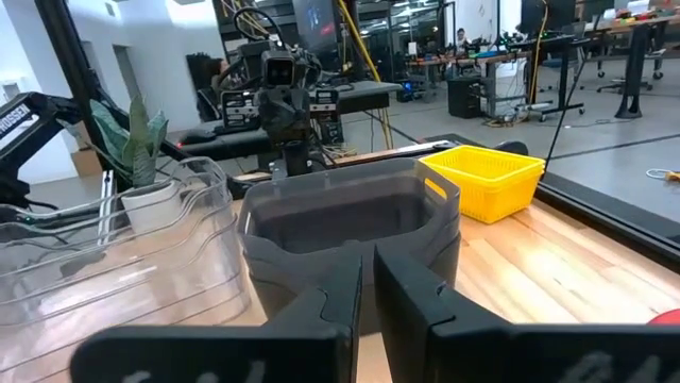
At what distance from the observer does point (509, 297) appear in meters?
0.34

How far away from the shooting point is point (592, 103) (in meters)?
4.51

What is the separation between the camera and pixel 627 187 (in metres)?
2.31

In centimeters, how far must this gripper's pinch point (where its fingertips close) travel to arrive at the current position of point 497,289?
30.1

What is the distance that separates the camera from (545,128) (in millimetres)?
3976

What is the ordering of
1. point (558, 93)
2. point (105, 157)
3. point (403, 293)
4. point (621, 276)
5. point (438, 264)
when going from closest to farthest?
1. point (403, 293)
2. point (438, 264)
3. point (621, 276)
4. point (105, 157)
5. point (558, 93)

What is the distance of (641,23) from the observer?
3.64 m

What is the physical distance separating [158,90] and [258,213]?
17.041 feet

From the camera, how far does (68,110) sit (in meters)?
0.85

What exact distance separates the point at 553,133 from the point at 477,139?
77.5 cm

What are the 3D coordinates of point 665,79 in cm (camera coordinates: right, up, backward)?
(453.7, 158.6, -472.0)

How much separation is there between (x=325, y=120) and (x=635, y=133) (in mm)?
4000

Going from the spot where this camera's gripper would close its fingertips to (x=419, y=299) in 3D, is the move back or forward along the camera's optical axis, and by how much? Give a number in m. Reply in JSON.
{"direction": "back", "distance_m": 0.039}

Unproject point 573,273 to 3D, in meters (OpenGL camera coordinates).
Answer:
(0.249, -0.084, -0.360)

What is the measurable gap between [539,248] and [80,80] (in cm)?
79.0

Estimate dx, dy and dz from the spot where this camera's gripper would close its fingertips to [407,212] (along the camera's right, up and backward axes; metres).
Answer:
(0.074, -0.003, -0.305)

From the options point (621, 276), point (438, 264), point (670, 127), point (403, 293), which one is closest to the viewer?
point (403, 293)

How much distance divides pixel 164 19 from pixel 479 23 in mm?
4266

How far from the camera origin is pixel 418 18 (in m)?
4.91

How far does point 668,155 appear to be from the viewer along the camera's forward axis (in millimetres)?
2700

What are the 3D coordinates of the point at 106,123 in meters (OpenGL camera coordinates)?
(-0.412, 0.125, -0.609)

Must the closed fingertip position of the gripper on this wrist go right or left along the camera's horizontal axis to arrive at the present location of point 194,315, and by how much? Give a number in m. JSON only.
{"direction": "left", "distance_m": 0.171}

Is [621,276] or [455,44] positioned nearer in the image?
[621,276]

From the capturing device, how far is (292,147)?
711 millimetres

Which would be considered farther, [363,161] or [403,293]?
[363,161]

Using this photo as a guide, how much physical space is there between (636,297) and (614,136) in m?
3.92

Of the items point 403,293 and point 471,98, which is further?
point 471,98
